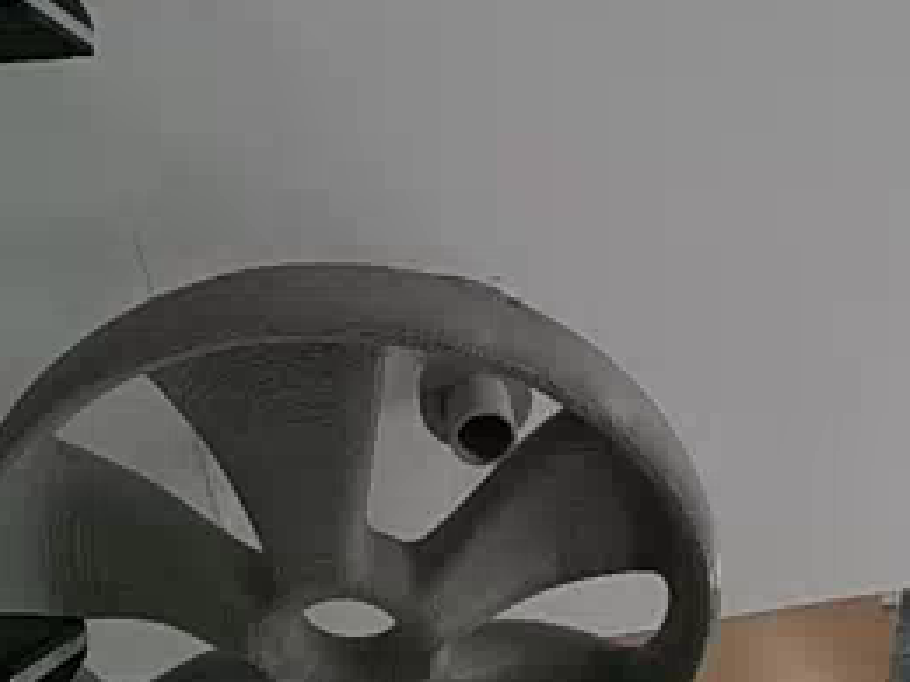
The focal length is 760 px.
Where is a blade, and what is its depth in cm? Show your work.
Position in the image: (96, 547)
Edges: (108, 614), (132, 472)
Apparent span = √((132 − 108)² + (614 − 472)²) = 144 px
Actual span ≈ 6.0 cm
Distance = focal length × actual span ÷ apparent span = 760 × 6.0 ÷ 144 = 31.7 cm
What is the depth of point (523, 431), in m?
0.547
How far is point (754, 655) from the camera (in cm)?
126.9
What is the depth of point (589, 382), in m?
0.237
